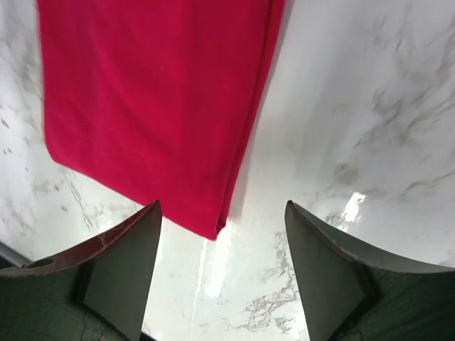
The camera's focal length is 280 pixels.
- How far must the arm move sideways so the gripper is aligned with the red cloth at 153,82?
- That's 41 millimeters left.
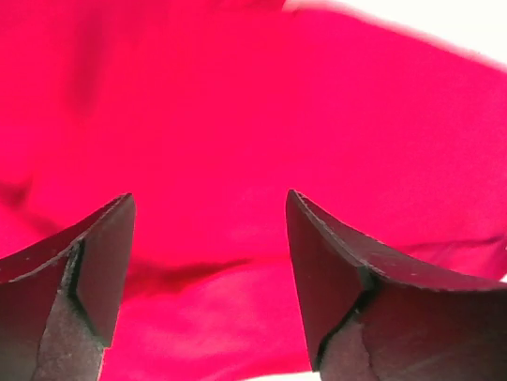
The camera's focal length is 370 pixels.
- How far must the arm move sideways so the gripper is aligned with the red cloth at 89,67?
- That's 57 millimeters left.
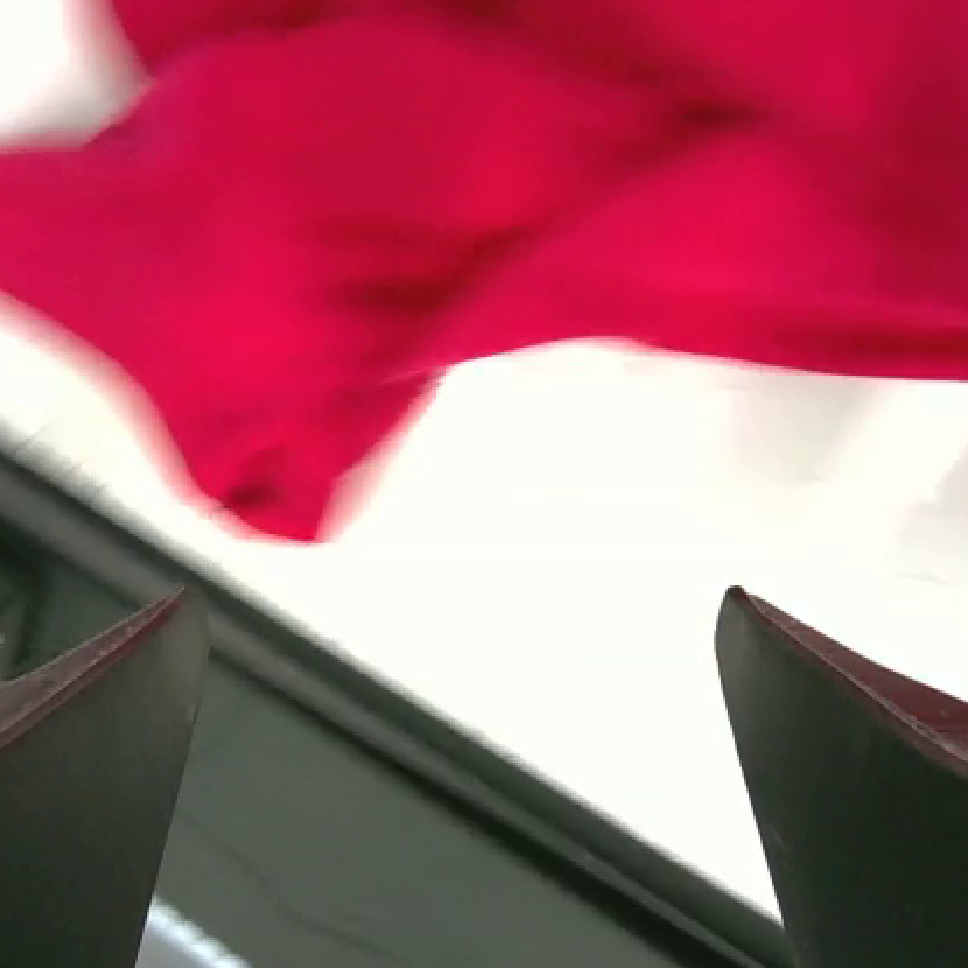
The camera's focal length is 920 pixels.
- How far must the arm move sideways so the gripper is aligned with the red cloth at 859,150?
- That's 92 millimeters right.
